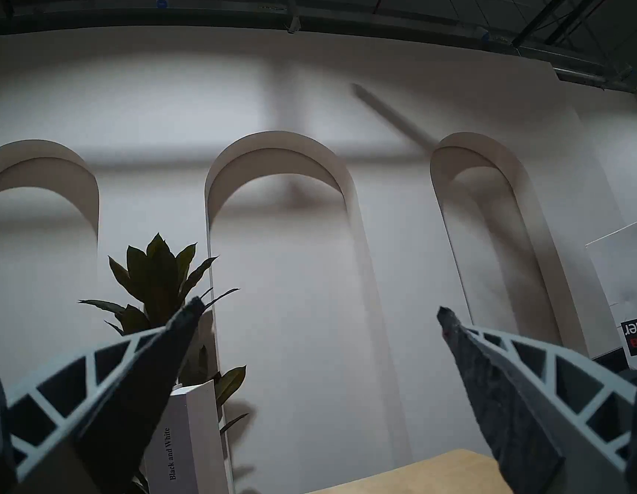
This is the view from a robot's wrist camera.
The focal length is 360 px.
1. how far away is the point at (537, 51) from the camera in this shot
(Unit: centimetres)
The point at (537, 51) sits about 285.3 centimetres away.
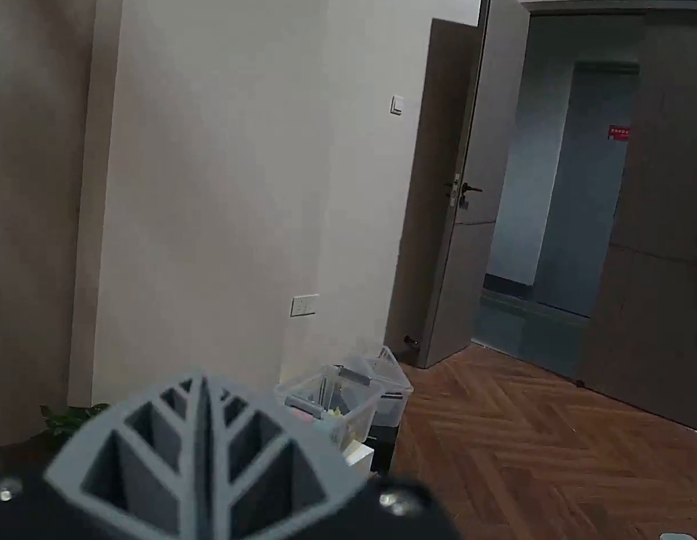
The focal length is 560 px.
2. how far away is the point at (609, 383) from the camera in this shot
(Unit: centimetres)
The point at (609, 383) sits about 328.9 centimetres away.
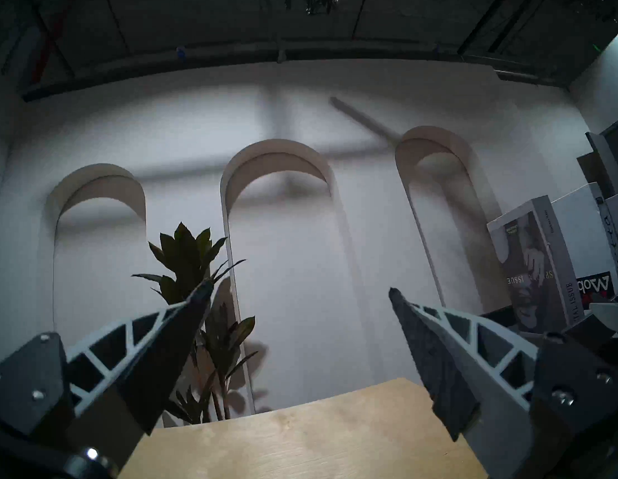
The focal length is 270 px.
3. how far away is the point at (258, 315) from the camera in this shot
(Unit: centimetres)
The point at (258, 315) sits about 176.2 centimetres away.
